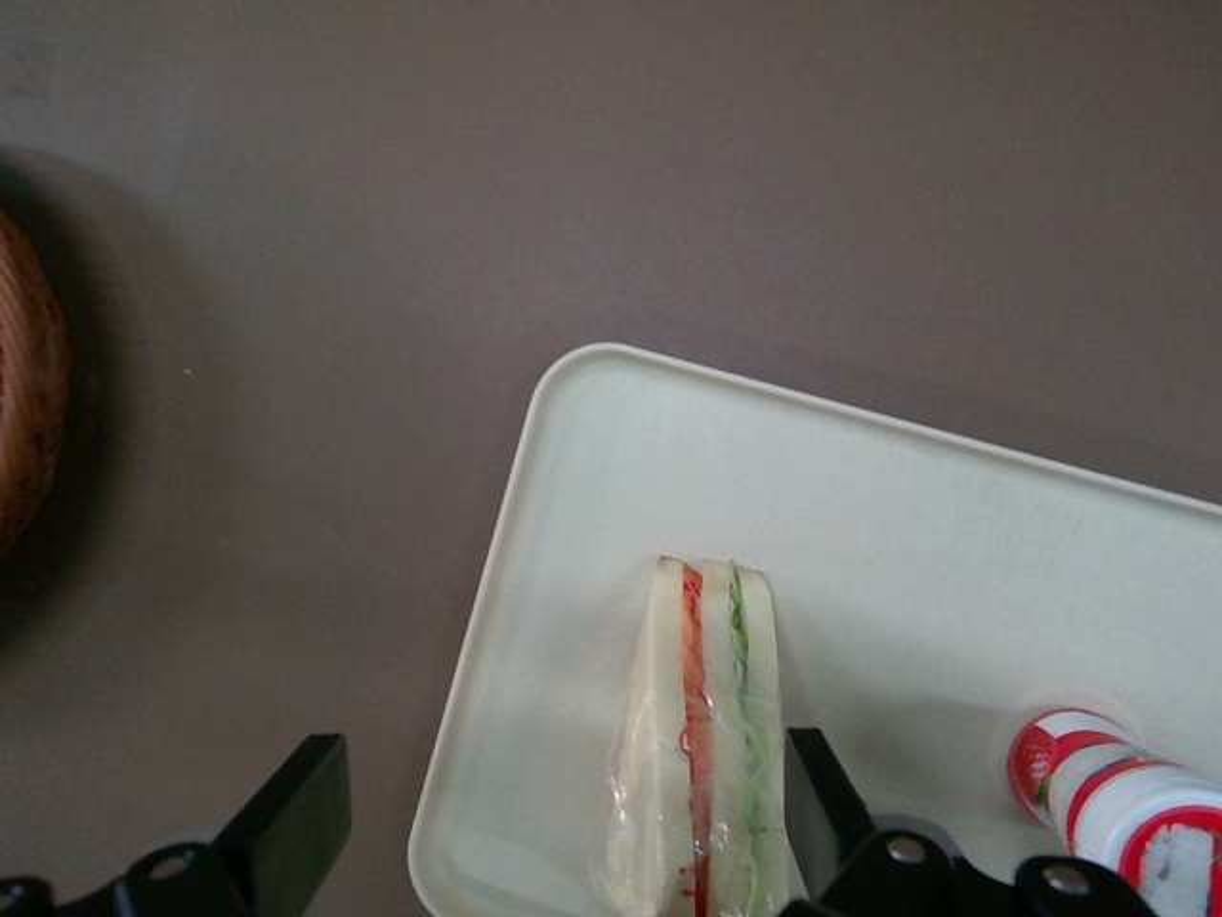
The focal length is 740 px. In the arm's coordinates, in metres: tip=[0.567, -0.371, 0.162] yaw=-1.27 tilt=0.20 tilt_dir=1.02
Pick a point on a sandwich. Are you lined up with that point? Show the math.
Sandwich: pixel (699, 746)
Where the gripper would land: (636, 586)
Error right in the image ≈ 0.028 m
Error up in the image ≈ -0.041 m
Image right, in the arm's axes = (cos(yaw), sin(yaw)) = (cos(-1.27), sin(-1.27)) = (0.296, -0.955)
Image up, in the arm's axes = (-sin(yaw), cos(yaw)) = (0.955, 0.296)
Move = error right × image right + error up × image up = 0.028 × (0.296, -0.955) + (-0.041) × (0.955, 0.296) = (-0.031, -0.039) m
New position = tip + move = (0.567, -0.371) + (-0.031, -0.039) = (0.536, -0.410) m
Distance to move = √((-0.031)² + (-0.039)²) = 0.050 m
Lined up (within 0.02 m)? 0.050 ≥ 0.02, so no
